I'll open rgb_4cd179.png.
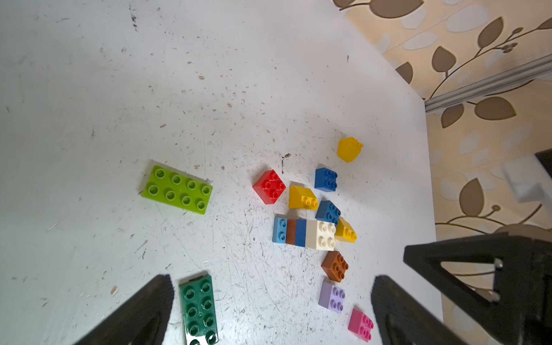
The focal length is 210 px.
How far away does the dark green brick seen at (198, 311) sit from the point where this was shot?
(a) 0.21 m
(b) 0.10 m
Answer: a
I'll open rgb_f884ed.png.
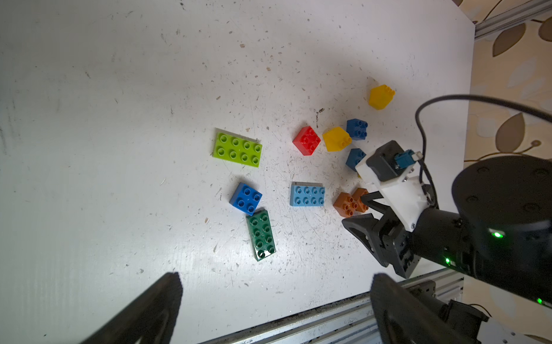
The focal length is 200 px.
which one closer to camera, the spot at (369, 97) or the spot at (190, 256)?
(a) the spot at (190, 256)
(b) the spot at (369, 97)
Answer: a
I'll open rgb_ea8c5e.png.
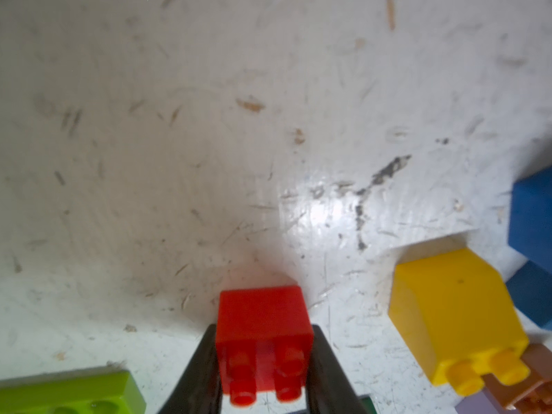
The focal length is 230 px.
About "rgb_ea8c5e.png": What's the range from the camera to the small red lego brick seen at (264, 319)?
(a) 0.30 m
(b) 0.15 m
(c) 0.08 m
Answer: c
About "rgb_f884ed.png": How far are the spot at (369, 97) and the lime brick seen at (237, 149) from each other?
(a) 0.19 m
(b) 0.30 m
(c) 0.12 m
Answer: b
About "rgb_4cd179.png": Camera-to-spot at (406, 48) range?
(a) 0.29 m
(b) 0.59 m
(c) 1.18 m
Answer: b
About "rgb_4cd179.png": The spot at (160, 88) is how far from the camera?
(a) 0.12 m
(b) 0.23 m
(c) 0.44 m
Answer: b
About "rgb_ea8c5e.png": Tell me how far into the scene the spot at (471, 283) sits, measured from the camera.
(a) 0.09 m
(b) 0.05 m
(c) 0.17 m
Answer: a
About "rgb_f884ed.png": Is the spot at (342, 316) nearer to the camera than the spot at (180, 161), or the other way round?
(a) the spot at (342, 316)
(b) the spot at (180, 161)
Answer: b
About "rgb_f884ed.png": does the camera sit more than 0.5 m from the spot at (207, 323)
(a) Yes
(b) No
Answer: b
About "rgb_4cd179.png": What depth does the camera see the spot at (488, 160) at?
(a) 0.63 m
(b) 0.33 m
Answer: a
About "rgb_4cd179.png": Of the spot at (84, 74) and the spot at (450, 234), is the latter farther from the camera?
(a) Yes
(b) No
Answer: a
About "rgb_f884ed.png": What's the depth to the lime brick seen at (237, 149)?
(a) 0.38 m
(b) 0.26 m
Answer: b
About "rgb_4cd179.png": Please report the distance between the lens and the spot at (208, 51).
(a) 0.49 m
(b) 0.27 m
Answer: b
